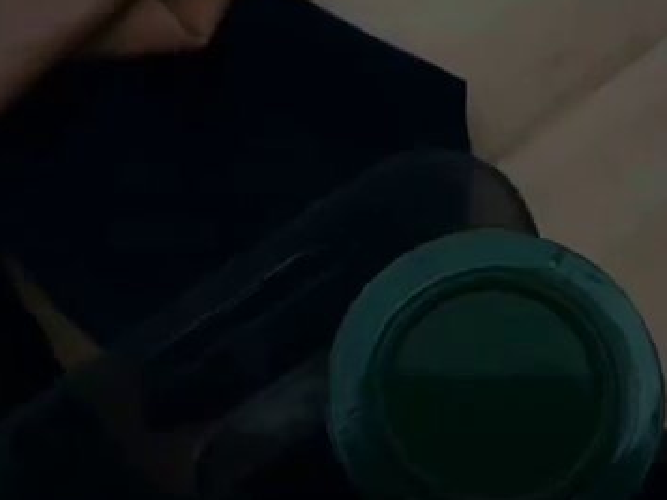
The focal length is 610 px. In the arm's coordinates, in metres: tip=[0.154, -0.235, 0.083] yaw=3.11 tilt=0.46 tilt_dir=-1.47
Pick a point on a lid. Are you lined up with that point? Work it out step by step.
Lid: at (493, 384)
Where the gripper would land: (474, 431)
Offset right in the picture ≈ 0.003 m
Offset up in the picture ≈ 0.008 m
Picture right, in the arm's axes = (cos(yaw), sin(yaw)) = (cos(3.11), sin(3.11)) = (-1.000, 0.032)
Picture up, in the arm's axes = (-sin(yaw), cos(yaw)) = (-0.032, -1.000)
Move = offset right * picture right + offset up * picture up = 0.003 * (-1.000, 0.032) + 0.008 * (-0.032, -1.000) = (-0.003, -0.008) m
Goal = tip + move = (0.154, -0.235) + (-0.003, -0.008) = (0.151, -0.243) m
Length of the move = sqrt((-0.003)^2 + (-0.008)^2) = 0.009 m
Lined up (within 0.02 m)? 0.009 < 0.02, so yes
